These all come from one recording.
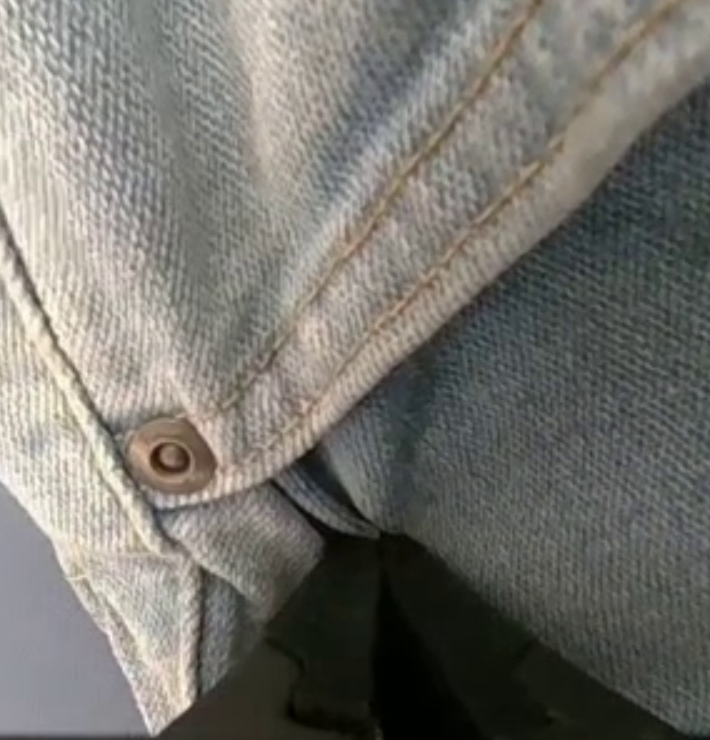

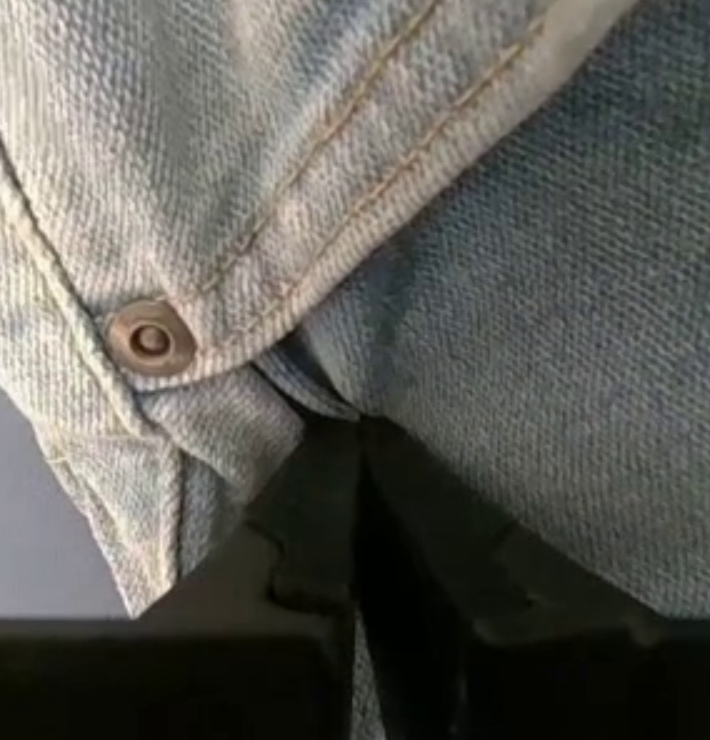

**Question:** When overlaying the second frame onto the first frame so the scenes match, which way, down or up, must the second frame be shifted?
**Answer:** down

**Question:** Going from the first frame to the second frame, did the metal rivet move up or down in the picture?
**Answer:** up

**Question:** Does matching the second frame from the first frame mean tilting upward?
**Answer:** no

